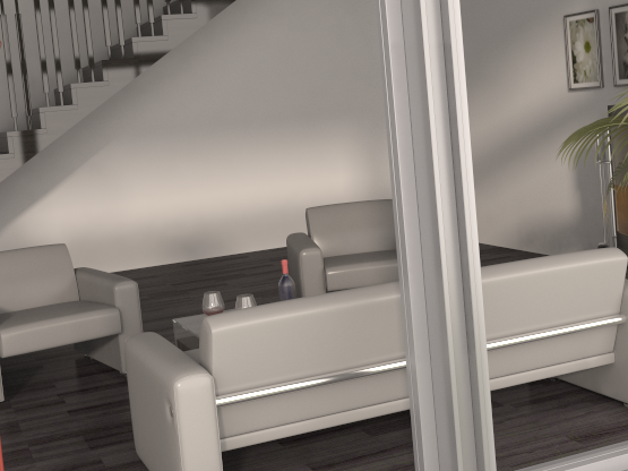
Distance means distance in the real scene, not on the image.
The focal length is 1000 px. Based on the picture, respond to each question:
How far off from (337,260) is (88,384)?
1725 millimetres

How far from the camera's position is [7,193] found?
30.2ft

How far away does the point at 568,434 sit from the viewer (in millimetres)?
4074

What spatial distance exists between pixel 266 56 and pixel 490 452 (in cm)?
718

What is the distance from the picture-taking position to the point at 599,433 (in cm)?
405

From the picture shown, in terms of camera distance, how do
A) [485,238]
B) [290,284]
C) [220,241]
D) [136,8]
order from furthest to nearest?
[220,241] → [485,238] → [136,8] → [290,284]

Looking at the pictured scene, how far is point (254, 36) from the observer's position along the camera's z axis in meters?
9.94

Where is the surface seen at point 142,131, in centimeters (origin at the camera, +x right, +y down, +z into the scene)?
(-165, -99, 961)

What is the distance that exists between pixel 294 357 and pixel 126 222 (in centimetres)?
625

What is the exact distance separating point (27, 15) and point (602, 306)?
666cm

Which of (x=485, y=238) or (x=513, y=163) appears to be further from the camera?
(x=485, y=238)

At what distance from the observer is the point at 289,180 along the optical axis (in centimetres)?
1022

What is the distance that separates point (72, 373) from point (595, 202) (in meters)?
4.10

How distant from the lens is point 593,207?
7.67m

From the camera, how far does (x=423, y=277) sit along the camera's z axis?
3313mm

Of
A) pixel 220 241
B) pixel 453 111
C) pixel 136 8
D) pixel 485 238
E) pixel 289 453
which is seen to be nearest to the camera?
pixel 453 111

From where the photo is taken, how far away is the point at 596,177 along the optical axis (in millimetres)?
7574

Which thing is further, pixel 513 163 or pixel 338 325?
pixel 513 163

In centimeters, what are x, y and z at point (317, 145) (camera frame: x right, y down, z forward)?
(4, -93, 1030)

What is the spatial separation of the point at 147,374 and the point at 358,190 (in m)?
6.91

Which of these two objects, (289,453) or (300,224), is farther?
(300,224)

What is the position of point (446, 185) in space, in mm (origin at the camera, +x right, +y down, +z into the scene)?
(427, -163, 3222)

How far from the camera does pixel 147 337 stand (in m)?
4.05
